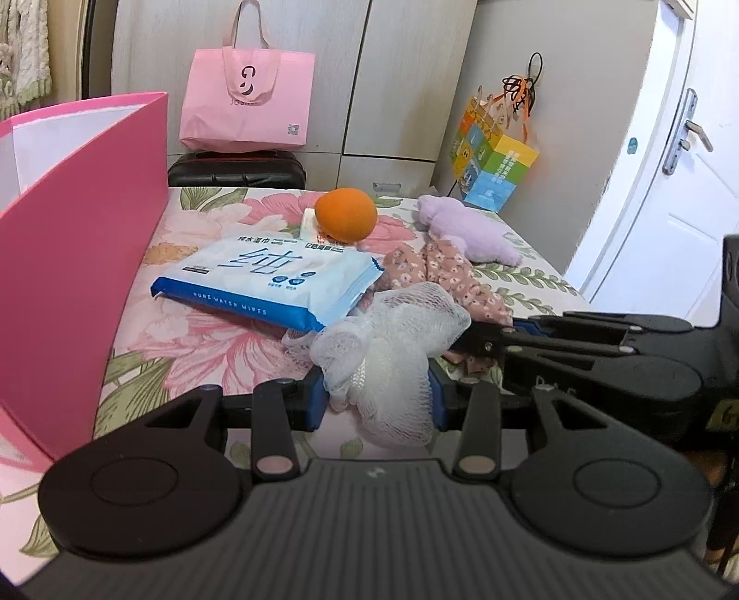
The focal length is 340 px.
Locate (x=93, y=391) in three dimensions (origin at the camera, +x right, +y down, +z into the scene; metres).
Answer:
(-0.139, 0.053, 0.123)

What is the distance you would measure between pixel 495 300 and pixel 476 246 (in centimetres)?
11.1

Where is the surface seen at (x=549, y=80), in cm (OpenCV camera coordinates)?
(41.6, -48.4, 63.0)

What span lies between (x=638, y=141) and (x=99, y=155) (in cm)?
77.3

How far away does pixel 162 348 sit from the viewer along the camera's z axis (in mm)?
165

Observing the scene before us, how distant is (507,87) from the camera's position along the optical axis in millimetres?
709

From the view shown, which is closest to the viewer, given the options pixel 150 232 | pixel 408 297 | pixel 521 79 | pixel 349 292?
pixel 408 297

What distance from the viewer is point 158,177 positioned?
24.8 cm

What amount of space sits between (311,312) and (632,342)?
15.5 cm

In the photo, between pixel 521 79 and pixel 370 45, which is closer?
pixel 521 79

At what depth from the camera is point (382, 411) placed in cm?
13.4

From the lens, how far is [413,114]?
99.0 cm

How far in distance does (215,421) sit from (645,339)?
180mm

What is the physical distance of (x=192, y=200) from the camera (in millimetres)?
303

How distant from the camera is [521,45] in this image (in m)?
0.70

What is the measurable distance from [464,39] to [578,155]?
1.943 feet

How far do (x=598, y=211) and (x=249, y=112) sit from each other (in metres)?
0.80

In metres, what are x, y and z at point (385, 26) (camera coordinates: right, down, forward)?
(0.035, -0.733, 0.776)

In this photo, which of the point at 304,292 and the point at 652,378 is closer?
the point at 652,378

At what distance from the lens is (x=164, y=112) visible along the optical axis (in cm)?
23.2

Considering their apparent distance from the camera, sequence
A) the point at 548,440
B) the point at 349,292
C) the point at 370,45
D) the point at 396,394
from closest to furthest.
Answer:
the point at 548,440 < the point at 396,394 < the point at 349,292 < the point at 370,45

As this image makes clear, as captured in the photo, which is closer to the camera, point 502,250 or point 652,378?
point 652,378

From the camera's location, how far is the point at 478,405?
0.09 m
